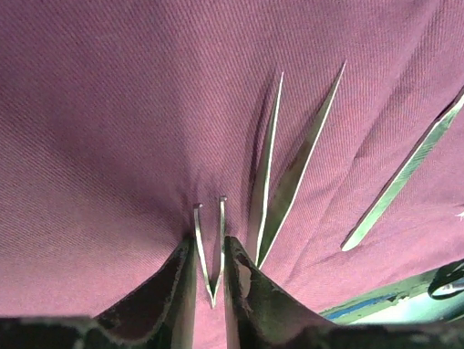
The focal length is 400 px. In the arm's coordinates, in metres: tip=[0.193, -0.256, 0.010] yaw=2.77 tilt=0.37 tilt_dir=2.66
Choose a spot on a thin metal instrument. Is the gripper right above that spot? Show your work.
Thin metal instrument: pixel (441, 123)
Where the gripper would land: (207, 243)
Error right in the picture ≈ 0.091 m
Error up in the picture ≈ 0.032 m
Picture right, in the arm's axes = (cos(yaw), sin(yaw)) = (cos(2.77), sin(2.77)) = (-0.932, 0.363)
Picture up, in the arm's axes = (-sin(yaw), cos(yaw)) = (-0.363, -0.932)
Move = error right × picture right + error up × picture up = 0.091 × (-0.932, 0.363) + 0.032 × (-0.363, -0.932) = (-0.096, 0.003) m
New position = tip + move = (0.193, -0.256) + (-0.096, 0.003) = (0.097, -0.253) m
Distance to move = √((-0.096)² + 0.003²) = 0.096 m
Lined up (within 0.02 m)? 0.096 ≥ 0.02, so no
